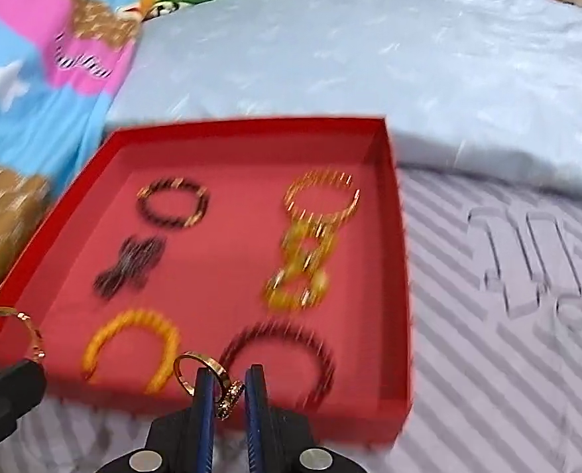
the point at (419, 245) observed depth	27.7 centimeters.
the point at (354, 144) distance from lens	33.3 centimeters.
nearest to cam (the point at (52, 71)|the point at (425, 178))	The point at (425, 178).
distant one of the point at (459, 225), the point at (221, 147)	The point at (221, 147).
